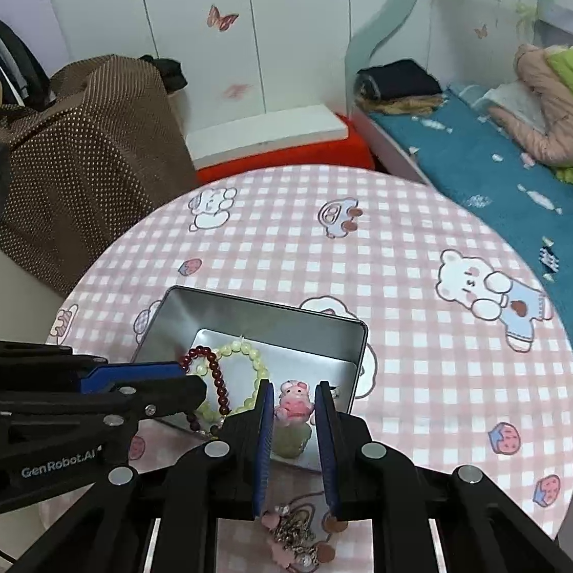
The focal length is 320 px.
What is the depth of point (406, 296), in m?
0.271
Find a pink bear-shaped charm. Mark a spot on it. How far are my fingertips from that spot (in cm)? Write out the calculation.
Where the fingertips would meet: at (295, 398), depth ≈ 12.9 cm
Pink bear-shaped charm: at (294, 408), depth ≈ 14.3 cm
Ahead = object depth - fingertip depth = 14.3 - 12.9 = 1.4 cm
Right of the fingertips ≈ 0.0 cm
Down from the fingertips ≈ 0.9 cm
Straight-line distance = √(ahead² + right² + down²) = √(1.4² + 0.0² + 0.9²) = 1.7 cm
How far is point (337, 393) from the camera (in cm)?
22.8
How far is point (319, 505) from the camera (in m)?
0.189
